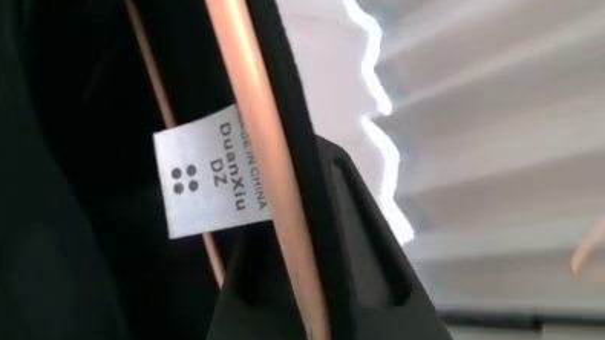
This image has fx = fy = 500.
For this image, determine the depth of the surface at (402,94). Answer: 1512 millimeters
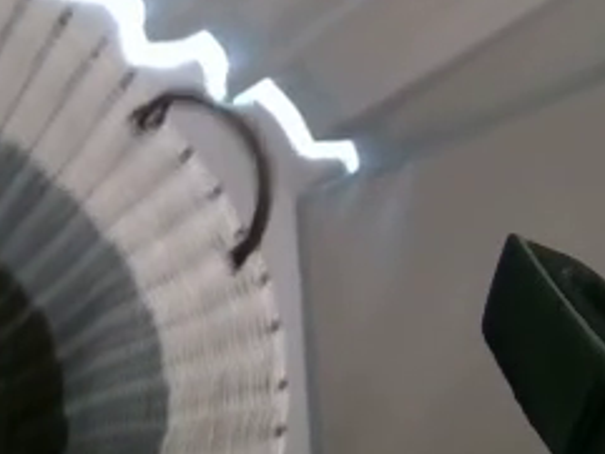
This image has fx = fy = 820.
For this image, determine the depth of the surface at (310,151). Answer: 1568 millimeters
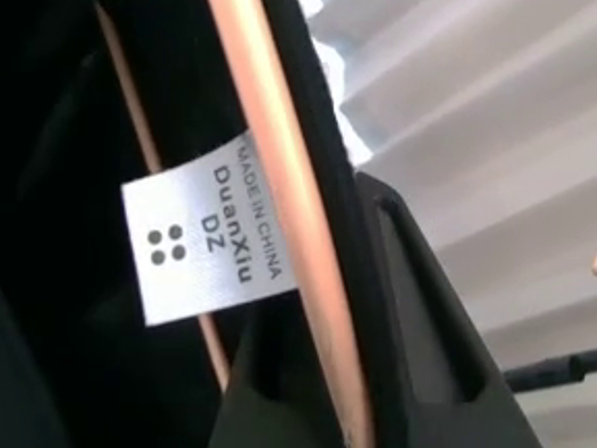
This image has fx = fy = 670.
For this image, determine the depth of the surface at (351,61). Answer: 1643 millimeters
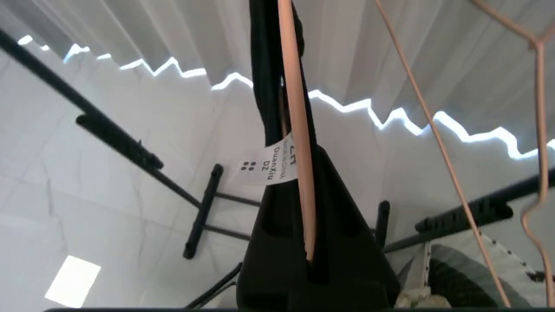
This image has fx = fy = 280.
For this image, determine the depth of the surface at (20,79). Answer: 1449 millimeters
